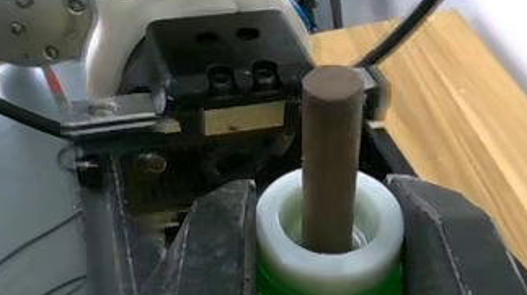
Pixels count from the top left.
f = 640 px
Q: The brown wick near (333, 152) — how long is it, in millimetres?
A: ~25 millimetres
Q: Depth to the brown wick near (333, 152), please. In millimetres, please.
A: ~80 millimetres
